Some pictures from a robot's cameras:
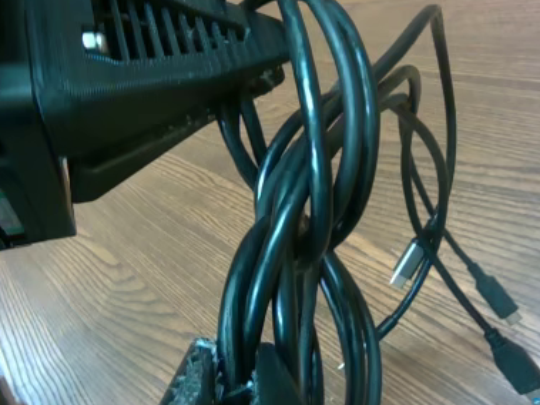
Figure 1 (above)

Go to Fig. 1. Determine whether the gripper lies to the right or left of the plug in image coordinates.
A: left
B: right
A
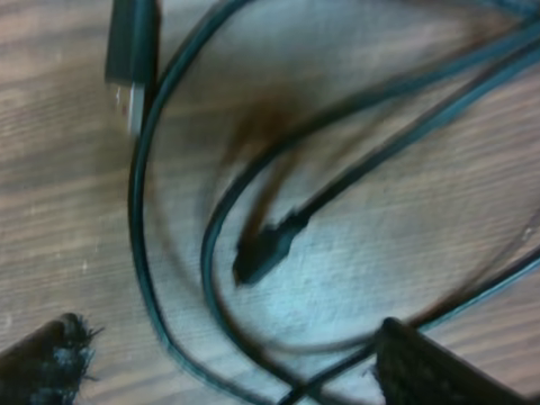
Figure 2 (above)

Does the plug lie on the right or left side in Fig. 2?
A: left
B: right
A
